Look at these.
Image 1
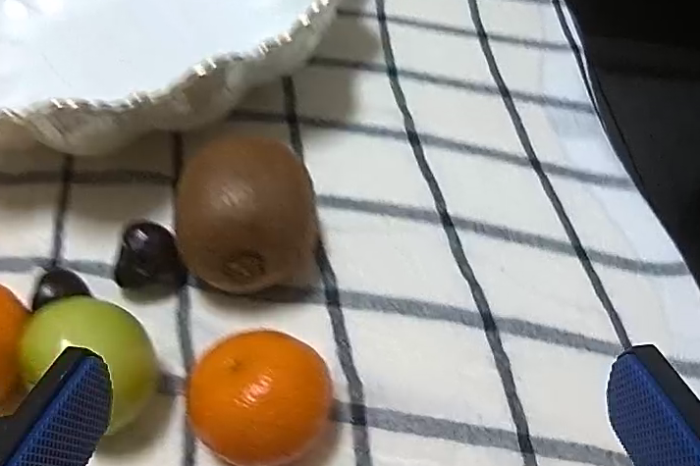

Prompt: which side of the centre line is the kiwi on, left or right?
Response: left

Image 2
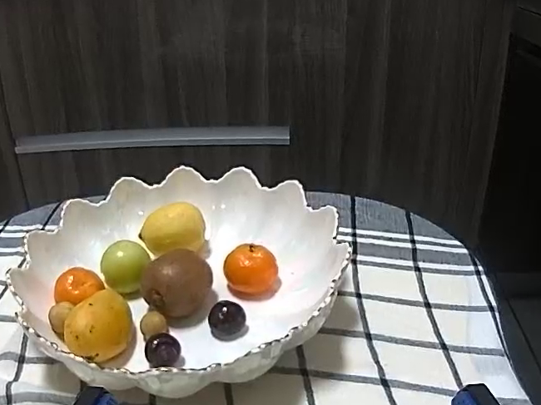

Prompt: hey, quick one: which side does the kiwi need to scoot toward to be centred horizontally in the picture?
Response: right

